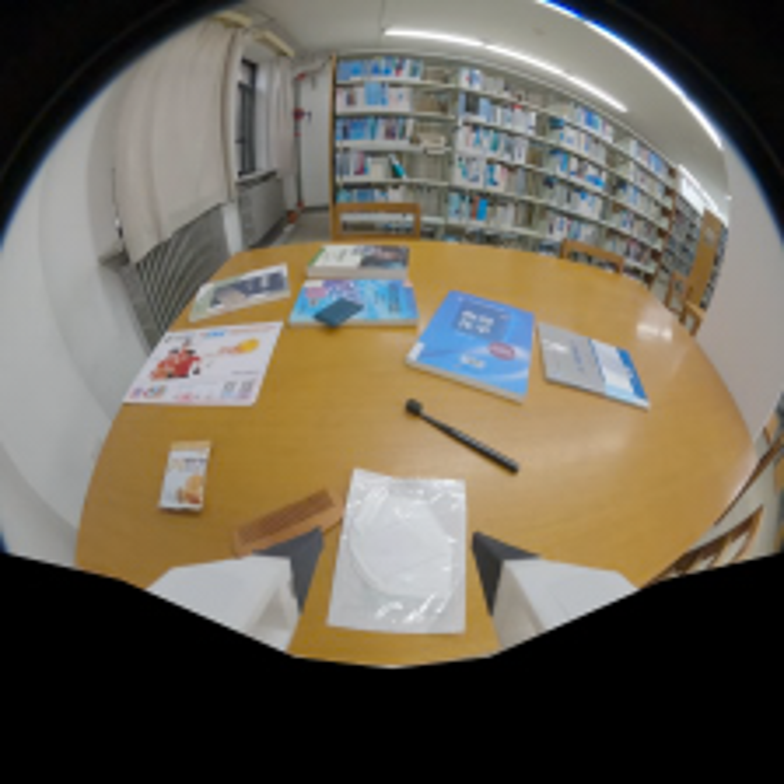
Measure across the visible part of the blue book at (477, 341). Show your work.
Actual size ≈ 19.9 cm
Endpoints: (429, 325), (529, 359)
Size in the image = √((529 - 429)² + (359 - 325)²) = 106 px
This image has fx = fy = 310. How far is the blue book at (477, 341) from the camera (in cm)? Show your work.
Depth = focal length × actual size / size in the image = 310 × 19.9 / 106 = 58.2 cm
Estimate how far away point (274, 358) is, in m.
0.516
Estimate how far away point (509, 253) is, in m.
0.965
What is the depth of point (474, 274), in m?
0.794
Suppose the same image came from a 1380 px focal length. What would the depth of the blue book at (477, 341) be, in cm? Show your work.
Depth = focal length × actual size / size in the image = 1380 × 19.9 / 106 = 259.1 cm
